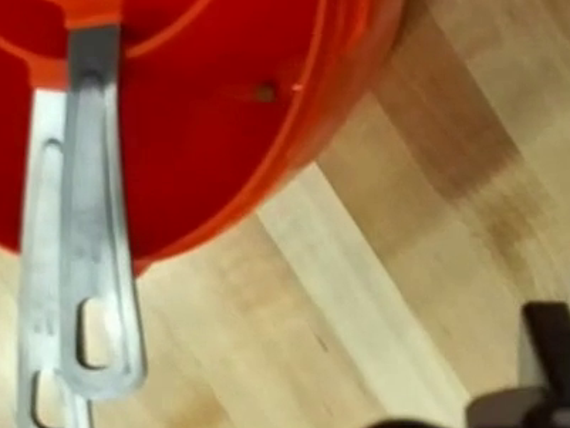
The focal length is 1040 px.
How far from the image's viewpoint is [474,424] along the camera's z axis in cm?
13.4

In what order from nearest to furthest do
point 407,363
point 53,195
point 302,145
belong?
point 302,145 → point 53,195 → point 407,363

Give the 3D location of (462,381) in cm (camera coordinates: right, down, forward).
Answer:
(4.9, 4.7, 28.4)

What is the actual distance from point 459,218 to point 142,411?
0.450 ft

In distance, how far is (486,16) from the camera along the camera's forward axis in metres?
0.254

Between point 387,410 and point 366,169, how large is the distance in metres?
0.071

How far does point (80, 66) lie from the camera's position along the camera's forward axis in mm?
221

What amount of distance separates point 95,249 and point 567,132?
11.5cm

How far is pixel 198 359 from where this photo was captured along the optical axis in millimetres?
332

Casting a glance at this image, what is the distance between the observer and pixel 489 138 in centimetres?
26.1

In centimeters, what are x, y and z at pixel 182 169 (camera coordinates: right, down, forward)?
(-2.1, -0.9, 23.0)

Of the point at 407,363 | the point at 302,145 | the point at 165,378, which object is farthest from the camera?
the point at 165,378

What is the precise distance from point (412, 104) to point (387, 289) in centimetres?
5.3

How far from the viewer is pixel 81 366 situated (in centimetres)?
21.6

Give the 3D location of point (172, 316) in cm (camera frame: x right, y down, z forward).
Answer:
(-3.4, 3.2, 33.2)

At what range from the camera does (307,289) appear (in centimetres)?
30.2

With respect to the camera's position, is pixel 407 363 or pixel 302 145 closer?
pixel 302 145

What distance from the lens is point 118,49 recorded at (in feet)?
0.714

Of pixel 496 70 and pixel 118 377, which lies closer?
pixel 118 377

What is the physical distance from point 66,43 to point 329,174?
0.084 meters

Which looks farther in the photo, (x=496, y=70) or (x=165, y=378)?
(x=165, y=378)

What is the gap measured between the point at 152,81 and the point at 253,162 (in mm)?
26

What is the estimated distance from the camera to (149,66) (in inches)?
8.70
